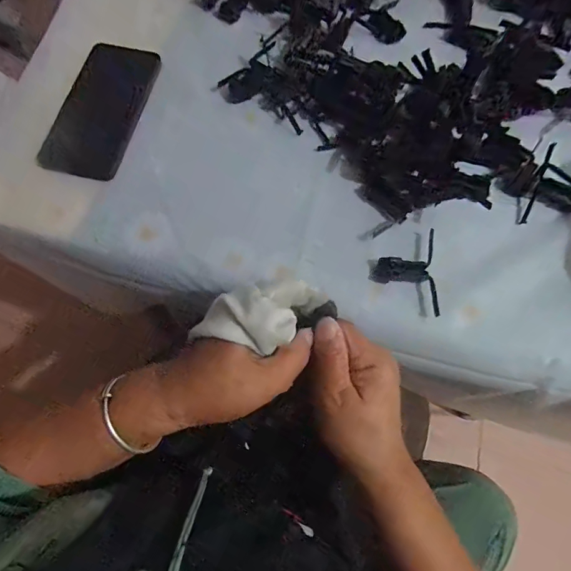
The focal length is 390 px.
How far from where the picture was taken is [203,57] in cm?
45.5

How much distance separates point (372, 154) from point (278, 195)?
4.04 inches

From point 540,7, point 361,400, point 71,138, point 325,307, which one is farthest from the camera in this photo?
point 540,7

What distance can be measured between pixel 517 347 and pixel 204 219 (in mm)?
306

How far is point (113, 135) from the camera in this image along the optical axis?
39.0 centimetres

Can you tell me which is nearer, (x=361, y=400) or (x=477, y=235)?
(x=361, y=400)

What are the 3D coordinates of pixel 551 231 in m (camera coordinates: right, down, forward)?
(0.255, -0.050, 0.416)

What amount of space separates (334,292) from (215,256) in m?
0.12

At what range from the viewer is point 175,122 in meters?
0.42

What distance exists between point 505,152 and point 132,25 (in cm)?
42.2

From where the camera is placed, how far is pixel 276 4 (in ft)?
1.58

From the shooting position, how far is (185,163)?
399 mm

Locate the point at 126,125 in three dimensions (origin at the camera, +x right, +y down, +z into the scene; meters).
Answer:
(-0.163, -0.161, 0.399)

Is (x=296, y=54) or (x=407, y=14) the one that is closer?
(x=296, y=54)

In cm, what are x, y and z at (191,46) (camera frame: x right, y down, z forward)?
(-10.9, -26.6, 45.9)

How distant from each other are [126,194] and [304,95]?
0.21m

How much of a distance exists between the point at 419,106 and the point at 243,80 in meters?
0.18

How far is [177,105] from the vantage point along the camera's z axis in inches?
16.75

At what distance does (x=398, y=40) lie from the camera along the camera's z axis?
0.49 metres

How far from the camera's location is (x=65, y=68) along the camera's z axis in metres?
0.42

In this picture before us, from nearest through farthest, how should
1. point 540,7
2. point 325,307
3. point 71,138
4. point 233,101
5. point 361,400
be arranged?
point 361,400
point 325,307
point 71,138
point 233,101
point 540,7

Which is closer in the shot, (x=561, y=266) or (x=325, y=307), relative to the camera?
(x=325, y=307)

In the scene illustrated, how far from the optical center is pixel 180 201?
0.38 m
